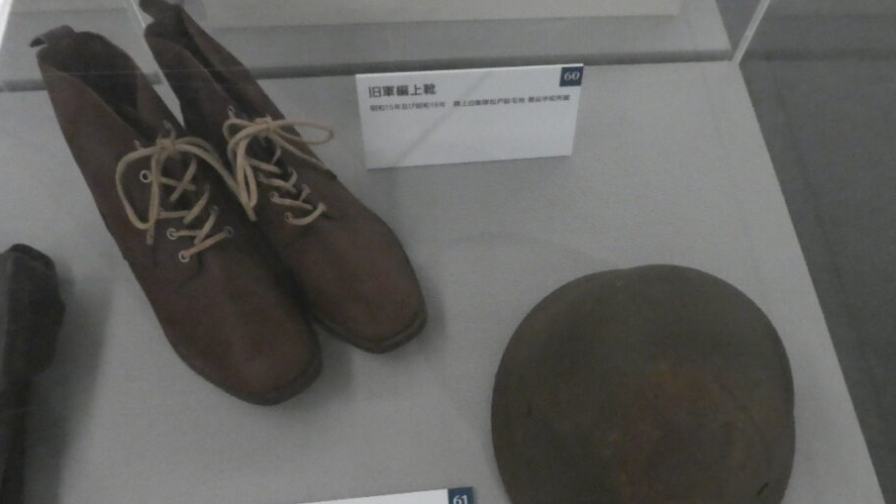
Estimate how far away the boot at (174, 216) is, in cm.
55.8
